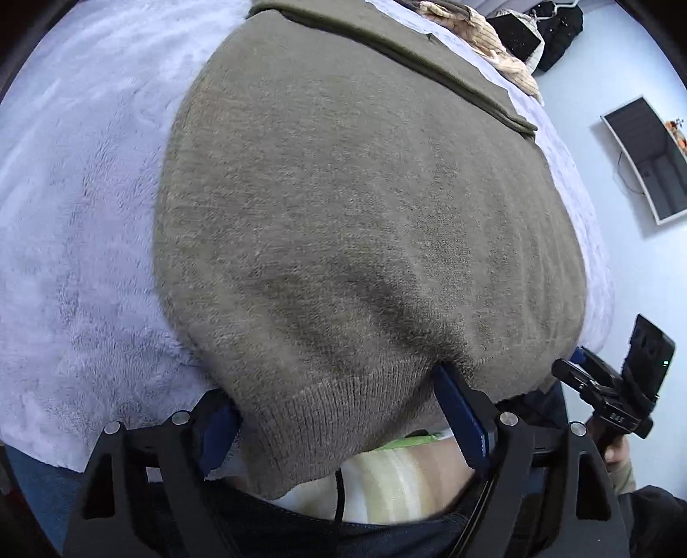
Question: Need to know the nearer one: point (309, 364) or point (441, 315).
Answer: Point (309, 364)

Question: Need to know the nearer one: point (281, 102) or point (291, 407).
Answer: Point (291, 407)

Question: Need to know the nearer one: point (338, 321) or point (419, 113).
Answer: Point (338, 321)

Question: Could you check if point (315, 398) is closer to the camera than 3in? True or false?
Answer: False

